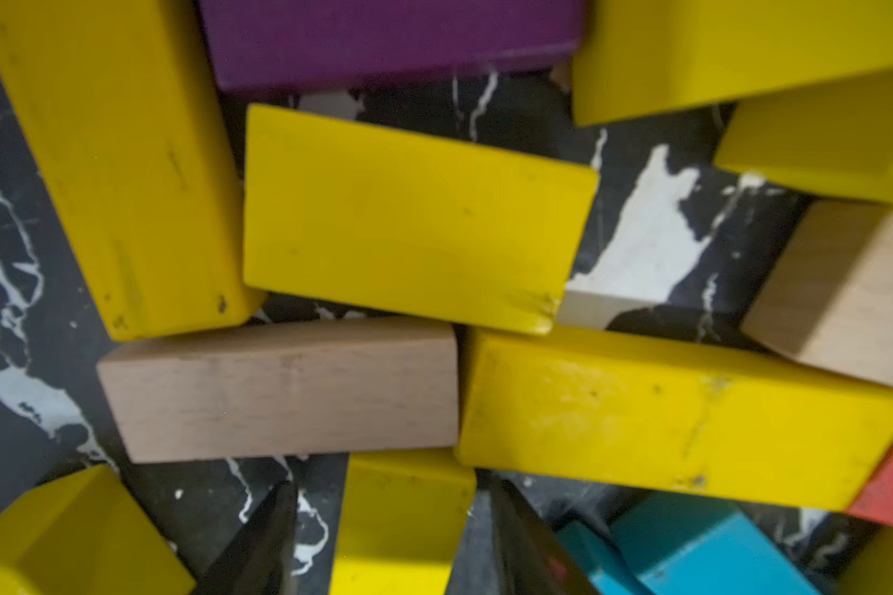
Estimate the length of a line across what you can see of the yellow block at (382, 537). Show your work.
Actual size: about 2.8 cm
Opposite edges: (339, 531), (457, 548)
Size in the image = sqrt((457 - 339)^2 + (548 - 531)^2) = 119 px
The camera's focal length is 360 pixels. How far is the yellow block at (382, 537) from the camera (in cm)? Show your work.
Distance = focal length * actual size / size in the image = 360 * 2.8 / 119 = 8.5 cm
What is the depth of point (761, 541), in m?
0.086
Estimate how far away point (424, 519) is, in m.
0.084
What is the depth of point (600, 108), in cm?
6.0
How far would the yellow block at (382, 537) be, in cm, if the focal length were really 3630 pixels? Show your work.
Distance = focal length * actual size / size in the image = 3630 * 2.8 / 119 = 85.4 cm
